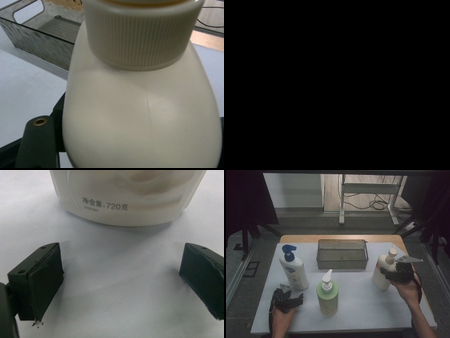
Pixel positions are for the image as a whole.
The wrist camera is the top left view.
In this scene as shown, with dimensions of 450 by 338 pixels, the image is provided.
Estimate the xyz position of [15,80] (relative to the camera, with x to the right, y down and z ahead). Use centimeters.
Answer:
(-17.8, -0.6, 28.1)

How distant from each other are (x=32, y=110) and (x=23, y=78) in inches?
3.06

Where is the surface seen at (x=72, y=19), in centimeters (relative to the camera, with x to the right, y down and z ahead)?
(-10.4, -17.1, 40.1)

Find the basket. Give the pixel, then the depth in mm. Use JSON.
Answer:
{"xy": [34, 38], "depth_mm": 267}

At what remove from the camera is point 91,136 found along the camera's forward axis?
0.06m

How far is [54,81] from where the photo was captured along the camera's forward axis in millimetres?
279

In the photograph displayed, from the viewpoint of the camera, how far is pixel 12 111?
24.3cm

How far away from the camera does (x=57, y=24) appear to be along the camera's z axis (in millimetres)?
393

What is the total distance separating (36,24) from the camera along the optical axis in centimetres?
37.1

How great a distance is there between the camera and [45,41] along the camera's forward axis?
0.25m

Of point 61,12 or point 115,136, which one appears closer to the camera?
point 115,136

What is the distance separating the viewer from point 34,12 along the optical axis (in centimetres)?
43.5

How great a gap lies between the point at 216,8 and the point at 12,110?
2.20 meters

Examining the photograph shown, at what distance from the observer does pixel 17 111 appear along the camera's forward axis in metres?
0.24

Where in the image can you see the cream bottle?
(139, 105)

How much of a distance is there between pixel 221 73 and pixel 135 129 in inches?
11.99

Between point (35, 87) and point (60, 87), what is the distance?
46mm

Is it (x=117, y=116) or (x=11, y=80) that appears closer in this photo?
(x=117, y=116)

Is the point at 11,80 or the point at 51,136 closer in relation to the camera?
the point at 51,136
